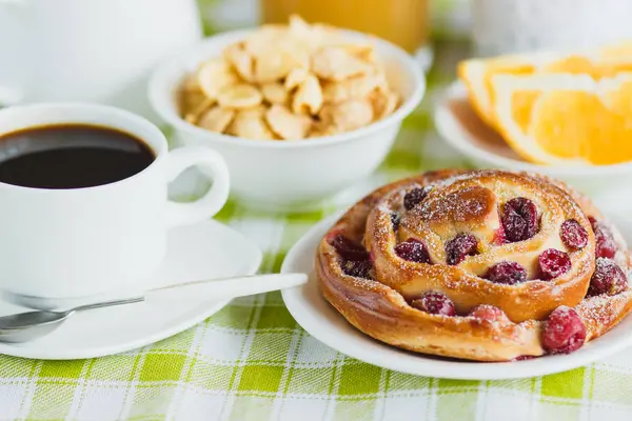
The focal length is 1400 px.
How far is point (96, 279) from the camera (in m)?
0.553
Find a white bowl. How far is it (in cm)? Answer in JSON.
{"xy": [292, 158], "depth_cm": 62.0}
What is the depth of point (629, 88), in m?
0.654
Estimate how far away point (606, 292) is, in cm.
53.0
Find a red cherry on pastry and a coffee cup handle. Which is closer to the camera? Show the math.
Red cherry on pastry: at (564, 331), depth ≈ 50.7 cm
Coffee cup handle: at (209, 197), depth ≈ 58.6 cm
Compare the depths: 50.7 < 58.6
Answer: red cherry on pastry
